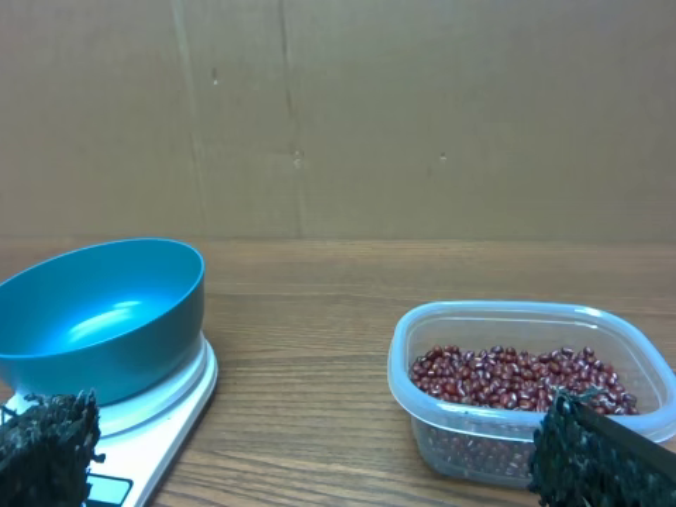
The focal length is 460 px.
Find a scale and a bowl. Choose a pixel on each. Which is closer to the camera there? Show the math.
Scale: pixel (147, 423), depth: about 31.7 cm
Bowl: pixel (88, 324), depth: about 40.0 cm
Comparison: 31.7 < 40.0
Answer: scale
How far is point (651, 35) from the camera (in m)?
0.48
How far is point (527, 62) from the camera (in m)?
0.52
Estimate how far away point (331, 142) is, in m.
0.60
